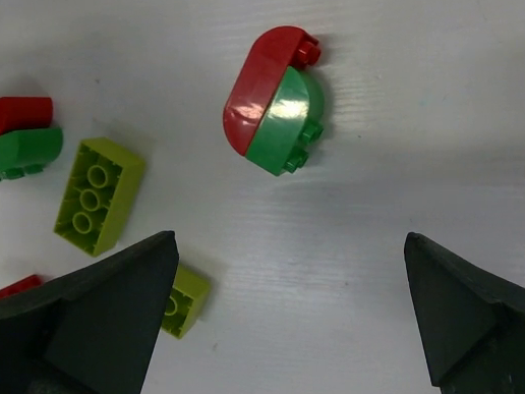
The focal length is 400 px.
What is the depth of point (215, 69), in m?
0.22
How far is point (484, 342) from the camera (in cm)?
8.3
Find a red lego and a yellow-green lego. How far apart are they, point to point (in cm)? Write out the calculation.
Red lego: pixel (3, 115), depth ≈ 21.8 cm
Yellow-green lego: pixel (107, 171), depth ≈ 22.2 cm
Offset across the image ≈ 6.4 cm
Depth offset = 22.2 - 21.8 = 0.4 cm
Distance = sqrt(offset across the image^2 + depth offset^2) = sqrt(6.4^2 + 0.4^2) = 6.4 cm
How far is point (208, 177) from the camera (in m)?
0.23
